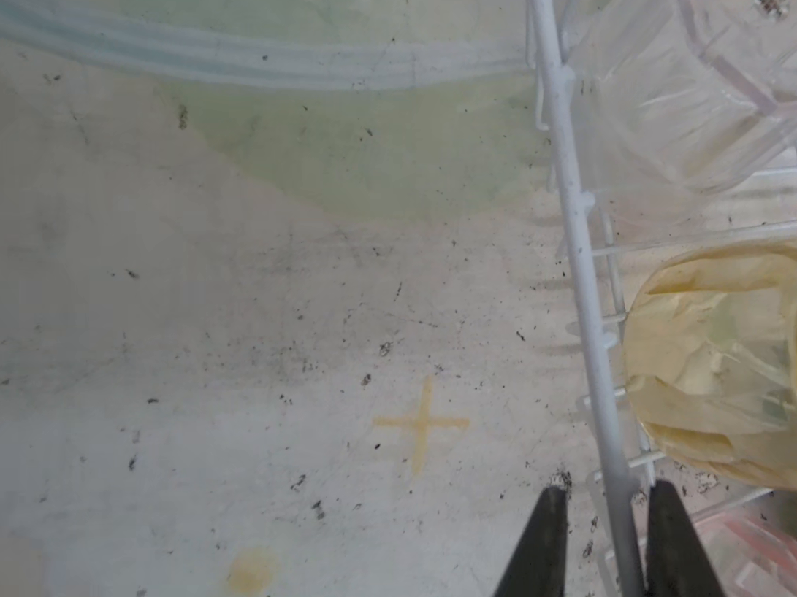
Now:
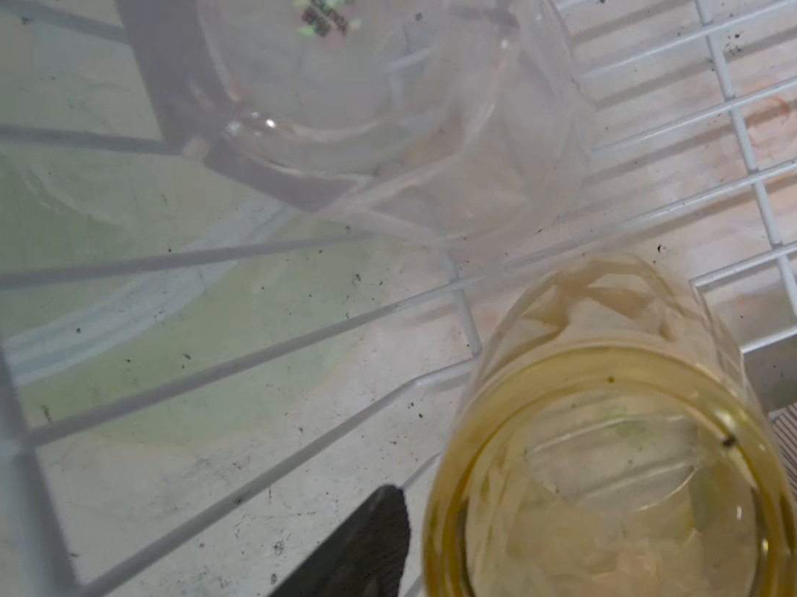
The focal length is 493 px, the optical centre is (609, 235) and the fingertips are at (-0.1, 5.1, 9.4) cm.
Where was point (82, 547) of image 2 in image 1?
[150, 270]
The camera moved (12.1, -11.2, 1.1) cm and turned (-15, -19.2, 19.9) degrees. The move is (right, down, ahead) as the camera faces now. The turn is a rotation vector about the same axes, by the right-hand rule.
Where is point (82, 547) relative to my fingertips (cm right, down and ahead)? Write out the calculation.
In image 1: (150, 270)
Lens distortion: small
Without the rotation = (150, 270) rotated by (15, 19.2, -19.9) degrees = (404, 245)
Shift in x = 404 - 82 = 322 px
Pixels from centre = 404 - 609 = -205 px
Depth = (focal length · move right - pixels from centre · move ahead) / shift = (493 · 12.1 - (-205) · 1.1) / 322 = (5965.3 - (-225.5)) / 322 = 6190.8 / 322 = 19.2 cm
Right of the camera ≈ -20.5 cm
Down from the camera ≈ 11.4 cm
From the fingertips = (right, down, depth) - fingertips = (-20.5, 11.4, 19.2) - (-0.1, 5.1, 9.4) = (-20.4, 6.3, 9.8) cm
If I closed now, would that point be between the fingertips? no
